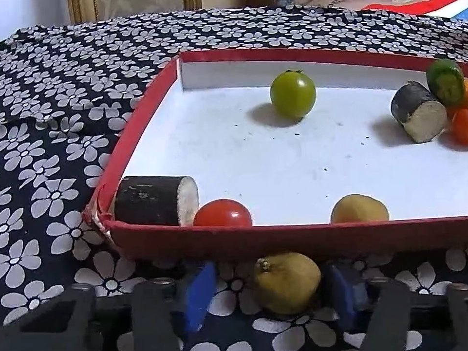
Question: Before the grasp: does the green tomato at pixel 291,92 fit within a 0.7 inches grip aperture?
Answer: no

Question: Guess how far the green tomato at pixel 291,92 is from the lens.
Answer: ~10.1 inches

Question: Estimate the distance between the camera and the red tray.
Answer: ~10.6 inches

